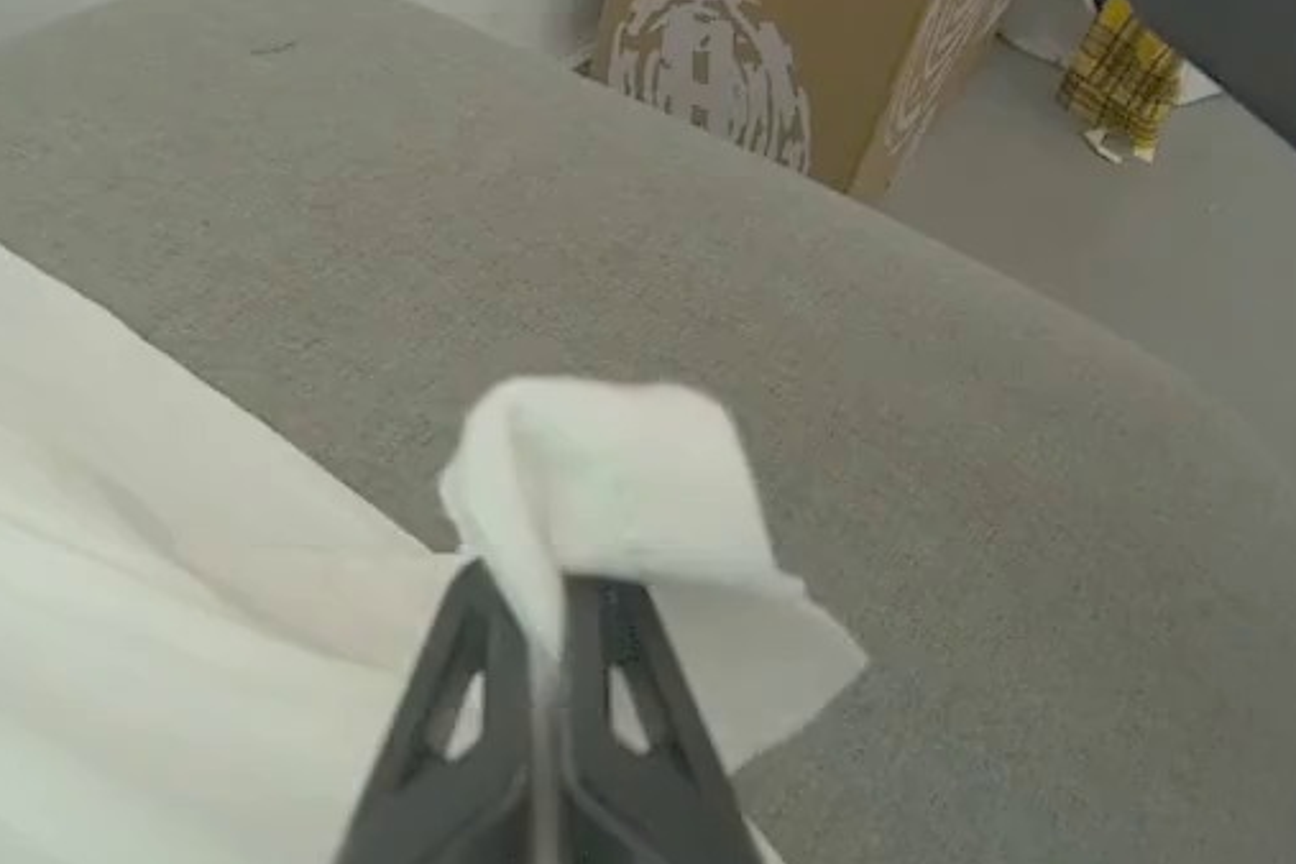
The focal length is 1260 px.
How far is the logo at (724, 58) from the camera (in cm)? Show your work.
Actual size ≈ 17.3 cm
Edge pixels: (627, 14), (806, 96)
Size in the image = sqrt((806 - 627)^2 + (96 - 14)^2) = 197 px
Depth = focal length * actual size / size in the image = 1260 * 17.3 / 197 = 110.6 cm
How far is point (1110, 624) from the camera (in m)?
0.34
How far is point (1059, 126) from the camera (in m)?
1.30
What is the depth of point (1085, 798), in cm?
29.6
